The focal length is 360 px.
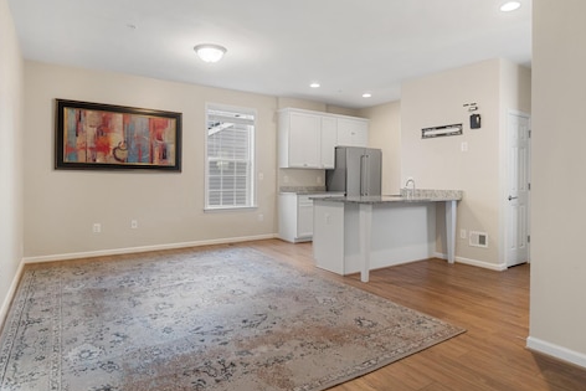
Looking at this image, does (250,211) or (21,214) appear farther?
(250,211)

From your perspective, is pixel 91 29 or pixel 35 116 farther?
pixel 35 116

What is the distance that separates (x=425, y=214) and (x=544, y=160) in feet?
8.73

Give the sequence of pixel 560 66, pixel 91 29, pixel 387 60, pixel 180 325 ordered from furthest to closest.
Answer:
pixel 387 60 > pixel 91 29 > pixel 180 325 > pixel 560 66

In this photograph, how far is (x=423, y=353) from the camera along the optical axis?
7.75ft

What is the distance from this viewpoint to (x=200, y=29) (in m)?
3.56

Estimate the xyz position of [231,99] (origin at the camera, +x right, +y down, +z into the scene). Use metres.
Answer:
(-1.04, -1.63, 6.12)

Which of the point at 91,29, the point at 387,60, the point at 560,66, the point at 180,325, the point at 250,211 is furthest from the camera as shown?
the point at 250,211

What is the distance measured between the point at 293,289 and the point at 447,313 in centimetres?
141

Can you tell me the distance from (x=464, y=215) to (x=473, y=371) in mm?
2910

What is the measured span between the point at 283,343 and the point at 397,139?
5.34 metres

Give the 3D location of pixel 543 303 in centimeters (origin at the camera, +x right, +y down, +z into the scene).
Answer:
(160, 69, 232)

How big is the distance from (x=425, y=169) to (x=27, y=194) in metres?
5.27

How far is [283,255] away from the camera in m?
5.27

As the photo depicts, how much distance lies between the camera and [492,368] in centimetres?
217

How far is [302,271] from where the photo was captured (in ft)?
14.3

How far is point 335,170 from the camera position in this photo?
7.03 metres

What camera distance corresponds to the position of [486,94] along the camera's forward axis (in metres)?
4.36

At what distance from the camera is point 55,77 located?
4725 mm

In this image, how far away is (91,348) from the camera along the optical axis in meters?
2.47

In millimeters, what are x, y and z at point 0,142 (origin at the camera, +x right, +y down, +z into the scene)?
(-2288, -424, 2894)

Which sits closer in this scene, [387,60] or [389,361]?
[389,361]

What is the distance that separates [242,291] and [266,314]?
0.66 meters
